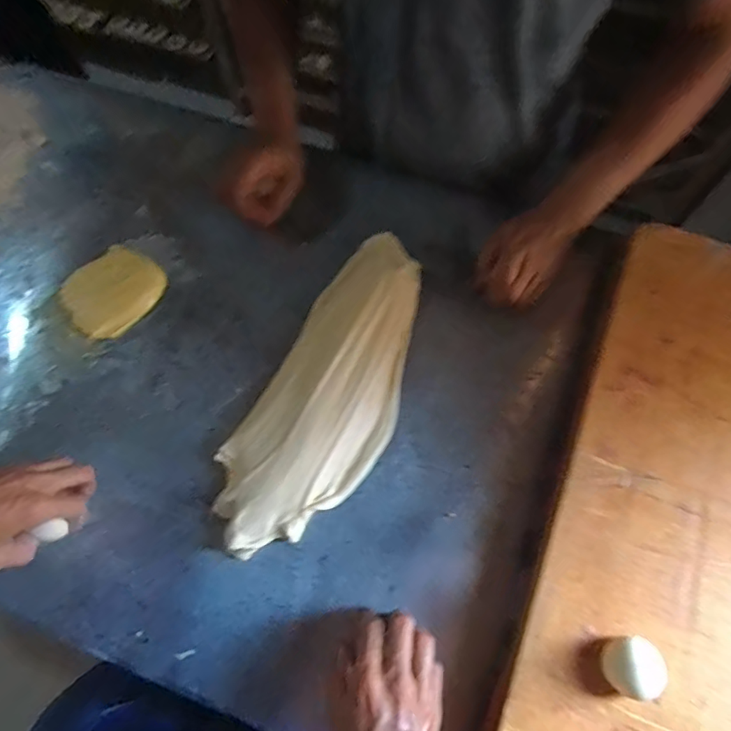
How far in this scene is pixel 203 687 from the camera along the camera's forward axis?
431 mm

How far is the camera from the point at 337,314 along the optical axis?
0.56 meters

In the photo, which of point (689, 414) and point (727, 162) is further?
point (727, 162)

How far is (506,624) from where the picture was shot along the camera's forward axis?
456 millimetres

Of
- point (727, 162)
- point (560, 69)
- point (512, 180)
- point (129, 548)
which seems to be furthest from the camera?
point (727, 162)

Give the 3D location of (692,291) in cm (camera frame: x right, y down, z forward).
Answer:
(35.3, -8.0, 53.8)

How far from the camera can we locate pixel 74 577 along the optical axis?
0.47 m

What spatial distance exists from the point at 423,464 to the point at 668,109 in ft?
1.50

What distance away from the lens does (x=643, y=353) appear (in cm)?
51.6

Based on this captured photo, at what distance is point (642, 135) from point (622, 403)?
299 mm

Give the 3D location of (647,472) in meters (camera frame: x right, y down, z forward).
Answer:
(0.259, 0.099, 0.457)

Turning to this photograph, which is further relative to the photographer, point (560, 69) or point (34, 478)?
point (560, 69)

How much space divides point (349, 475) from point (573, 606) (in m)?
0.23

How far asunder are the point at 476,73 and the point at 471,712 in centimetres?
62.5

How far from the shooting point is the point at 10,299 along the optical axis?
1.933 feet

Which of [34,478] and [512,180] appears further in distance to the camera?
[512,180]

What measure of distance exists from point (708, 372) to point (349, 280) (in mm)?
388

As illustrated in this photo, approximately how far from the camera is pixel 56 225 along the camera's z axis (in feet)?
2.06

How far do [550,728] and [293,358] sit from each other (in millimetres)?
394

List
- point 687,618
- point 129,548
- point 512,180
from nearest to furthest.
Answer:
point 687,618 < point 129,548 < point 512,180

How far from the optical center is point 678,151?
1438 mm

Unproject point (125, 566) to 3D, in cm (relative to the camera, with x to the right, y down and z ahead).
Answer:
(-22.9, 19.2, 47.6)

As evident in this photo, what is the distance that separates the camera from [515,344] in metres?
0.58
